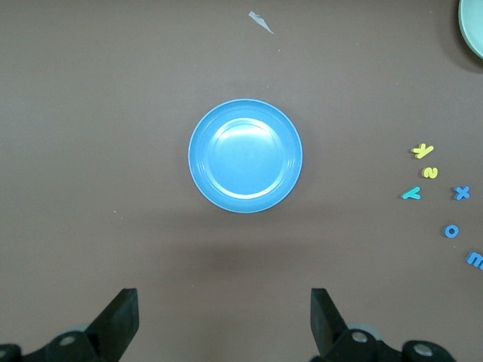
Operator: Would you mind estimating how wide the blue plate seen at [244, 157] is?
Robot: Just about 19.9 cm.
